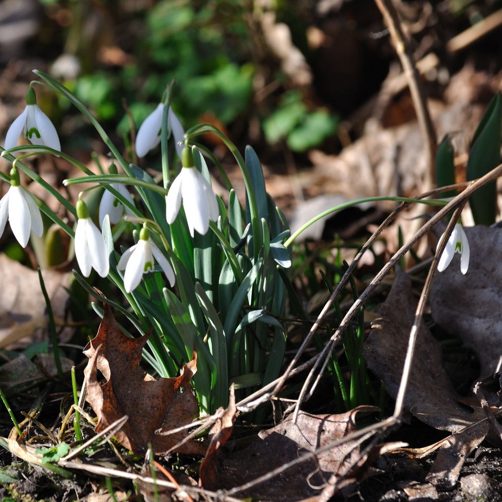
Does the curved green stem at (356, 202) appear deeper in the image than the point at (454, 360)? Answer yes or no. No
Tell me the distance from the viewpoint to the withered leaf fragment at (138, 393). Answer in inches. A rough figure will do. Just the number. 16
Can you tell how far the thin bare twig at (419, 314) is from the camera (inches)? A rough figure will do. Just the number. 16
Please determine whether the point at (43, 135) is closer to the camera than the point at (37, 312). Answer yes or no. Yes
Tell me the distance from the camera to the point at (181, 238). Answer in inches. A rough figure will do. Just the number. 17
